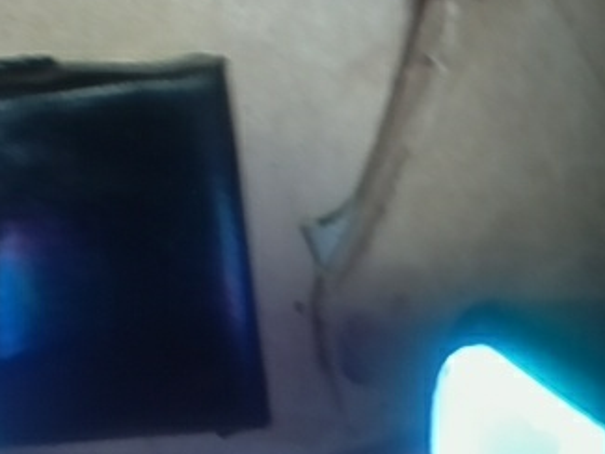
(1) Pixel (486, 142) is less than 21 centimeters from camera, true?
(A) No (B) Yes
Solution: B
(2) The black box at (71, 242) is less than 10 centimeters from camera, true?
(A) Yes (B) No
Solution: A
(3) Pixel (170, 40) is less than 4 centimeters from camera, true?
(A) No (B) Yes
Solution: A
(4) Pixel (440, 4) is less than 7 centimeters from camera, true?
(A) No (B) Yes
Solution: A
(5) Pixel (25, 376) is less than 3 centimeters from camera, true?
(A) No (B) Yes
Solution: A
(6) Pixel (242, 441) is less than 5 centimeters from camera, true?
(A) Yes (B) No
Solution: B
